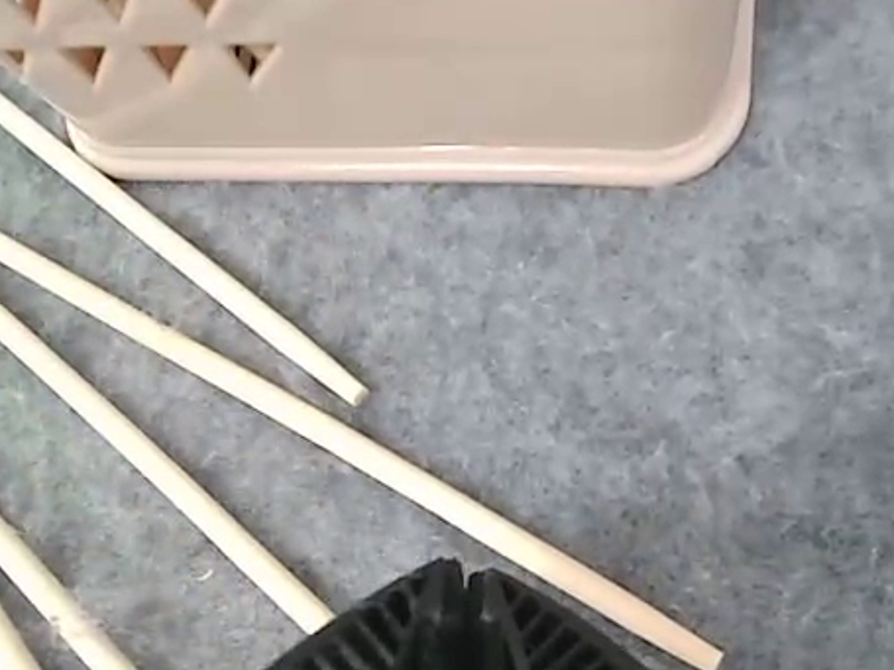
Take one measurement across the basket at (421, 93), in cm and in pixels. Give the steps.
Real size ≈ 13.5 cm
Edge pixels: (22, 80), (749, 80)
Size in the image = 749 − 22 = 727 px
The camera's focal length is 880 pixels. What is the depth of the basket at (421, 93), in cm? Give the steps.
Depth = focal length × real size / size in the image = 880 × 13.5 / 727 = 16.3 cm
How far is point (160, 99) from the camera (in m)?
0.17
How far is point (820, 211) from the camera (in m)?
0.16
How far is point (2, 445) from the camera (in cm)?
17.7
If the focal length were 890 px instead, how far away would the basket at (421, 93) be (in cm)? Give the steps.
Depth = focal length × real size / size in the image = 890 × 13.5 / 727 = 16.5 cm
